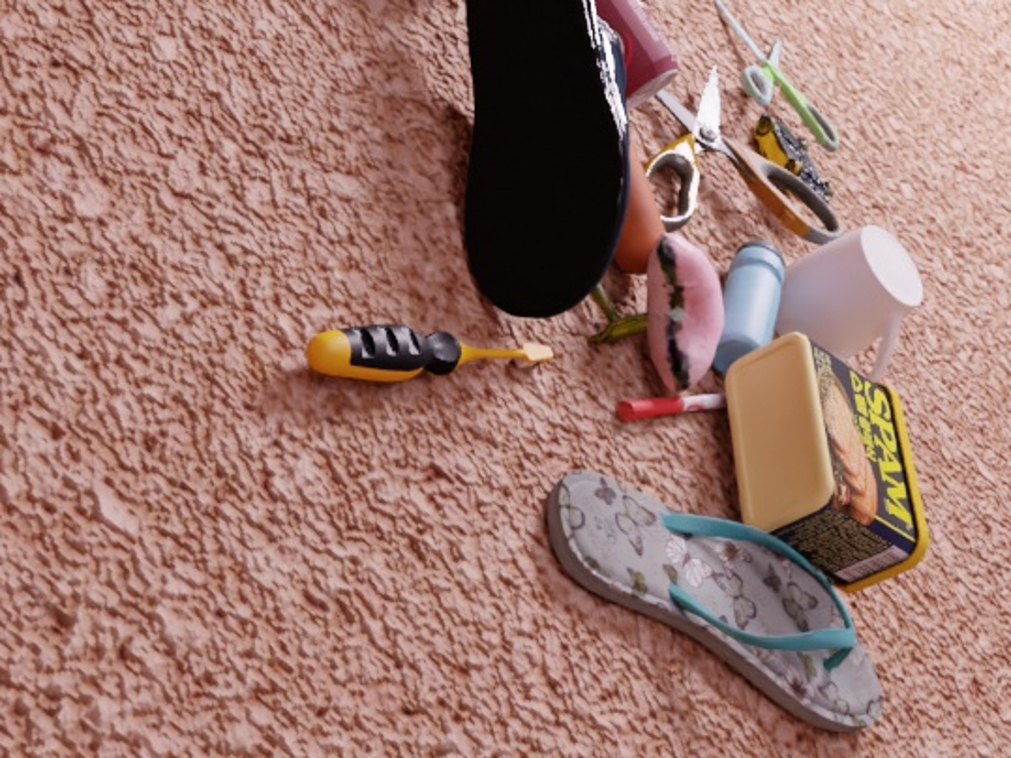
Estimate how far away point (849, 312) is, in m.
1.21
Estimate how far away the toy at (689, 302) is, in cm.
111.9
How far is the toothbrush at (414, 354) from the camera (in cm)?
94.7
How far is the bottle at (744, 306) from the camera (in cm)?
120.0
